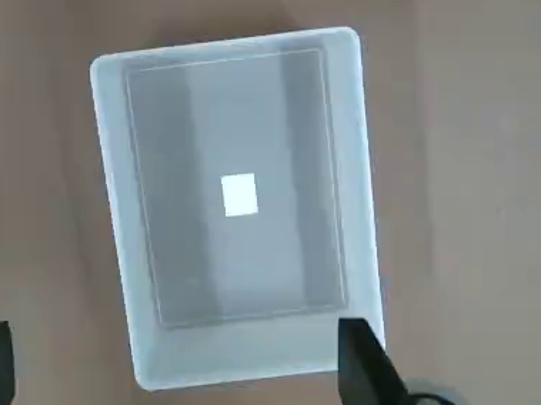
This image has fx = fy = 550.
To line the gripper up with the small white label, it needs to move 4 cm right.
